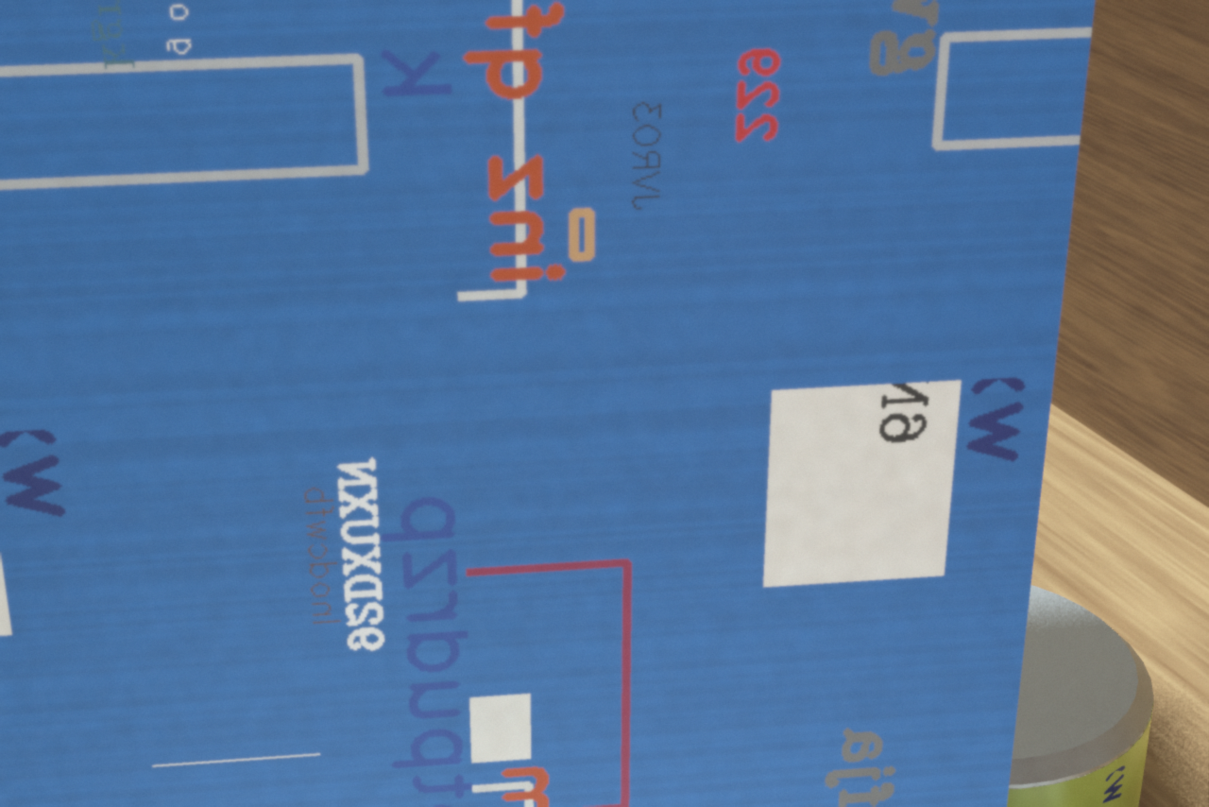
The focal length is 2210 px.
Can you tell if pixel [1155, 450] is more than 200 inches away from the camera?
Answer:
Nope.
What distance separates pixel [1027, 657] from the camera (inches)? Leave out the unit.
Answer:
20.4
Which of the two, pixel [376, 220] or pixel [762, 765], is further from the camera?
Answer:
pixel [762, 765]
